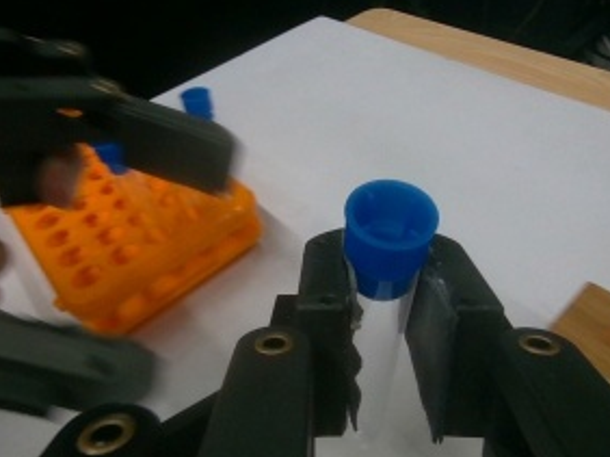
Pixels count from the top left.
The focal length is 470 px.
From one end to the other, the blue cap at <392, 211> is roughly 1.9 cm.
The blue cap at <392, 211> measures 1.3 cm across.
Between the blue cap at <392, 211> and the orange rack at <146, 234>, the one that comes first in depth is the blue cap.
